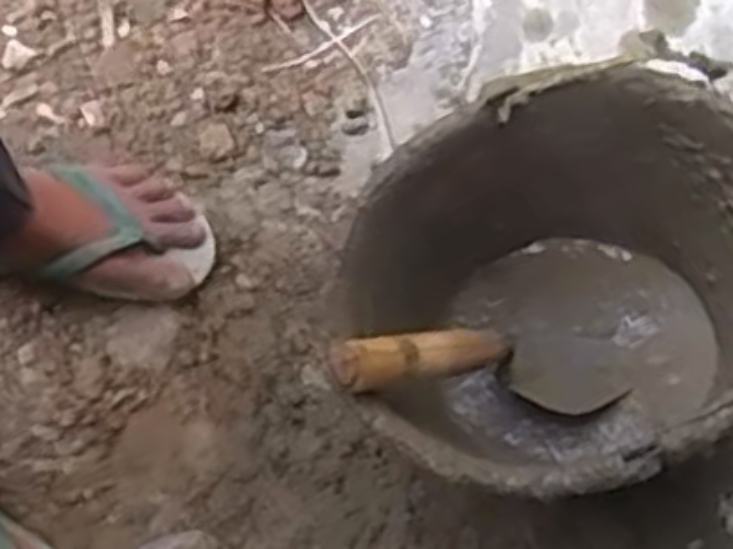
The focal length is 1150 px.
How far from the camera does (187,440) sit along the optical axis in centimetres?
99.0

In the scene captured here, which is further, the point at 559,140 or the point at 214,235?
the point at 214,235

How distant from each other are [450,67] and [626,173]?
1.028 feet

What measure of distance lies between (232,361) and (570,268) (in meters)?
0.304

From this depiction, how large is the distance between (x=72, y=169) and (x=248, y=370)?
9.67 inches

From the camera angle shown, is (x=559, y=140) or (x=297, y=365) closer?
(x=559, y=140)

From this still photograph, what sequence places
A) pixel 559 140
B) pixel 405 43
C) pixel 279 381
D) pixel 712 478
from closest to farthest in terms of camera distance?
pixel 559 140
pixel 712 478
pixel 279 381
pixel 405 43

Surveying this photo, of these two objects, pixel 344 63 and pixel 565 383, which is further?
pixel 344 63

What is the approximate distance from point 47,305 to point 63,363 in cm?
5.7

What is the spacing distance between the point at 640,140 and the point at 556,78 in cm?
6.8

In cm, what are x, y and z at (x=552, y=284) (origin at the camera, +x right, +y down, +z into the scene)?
(14.4, 0.8, 87.9)

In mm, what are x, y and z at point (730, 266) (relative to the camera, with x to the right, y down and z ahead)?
(253, -6, 784)

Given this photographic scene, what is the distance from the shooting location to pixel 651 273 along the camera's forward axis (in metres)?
0.882

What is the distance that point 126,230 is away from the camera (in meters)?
0.990

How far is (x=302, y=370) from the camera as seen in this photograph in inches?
39.29

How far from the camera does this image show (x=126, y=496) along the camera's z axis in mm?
963

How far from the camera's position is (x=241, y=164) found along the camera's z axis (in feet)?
3.531

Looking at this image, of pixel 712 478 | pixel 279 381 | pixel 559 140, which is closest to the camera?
pixel 559 140

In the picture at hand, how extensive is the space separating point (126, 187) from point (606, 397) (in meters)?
0.474

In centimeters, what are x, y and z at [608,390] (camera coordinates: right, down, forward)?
(17.0, 8.1, 79.4)

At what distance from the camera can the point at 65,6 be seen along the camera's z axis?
1141 millimetres

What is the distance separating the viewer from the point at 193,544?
3.041ft

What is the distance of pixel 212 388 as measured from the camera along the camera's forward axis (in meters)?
0.998
